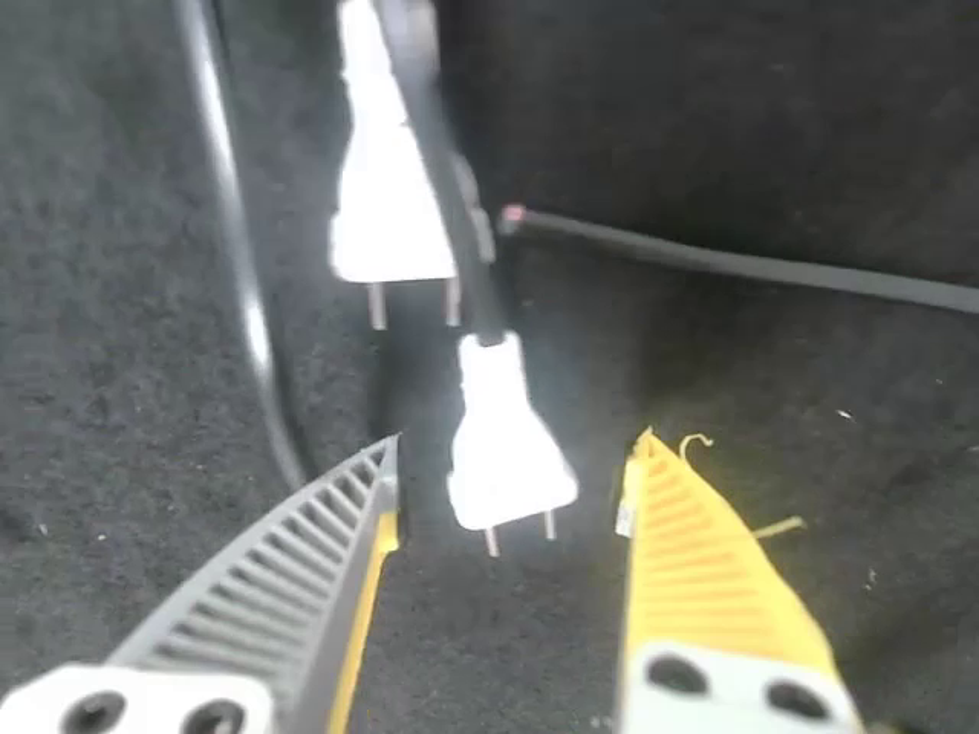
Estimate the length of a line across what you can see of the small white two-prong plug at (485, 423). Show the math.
Actual span ≈ 3.1 cm
Endpoints: (459, 360), (524, 517)
Span in the image = sqrt((524 - 459)^2 + (517 - 360)^2) = 170 px
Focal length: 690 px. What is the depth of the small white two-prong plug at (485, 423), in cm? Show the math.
Depth = focal length * actual span / span in the image = 690 * 3.1 / 170 = 12.6 cm
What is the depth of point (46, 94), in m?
0.092
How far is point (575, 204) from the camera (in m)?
0.110
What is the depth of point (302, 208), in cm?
10.5
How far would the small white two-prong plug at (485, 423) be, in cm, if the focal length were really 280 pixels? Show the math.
Depth = focal length * actual span / span in the image = 280 * 3.1 / 170 = 5.1 cm
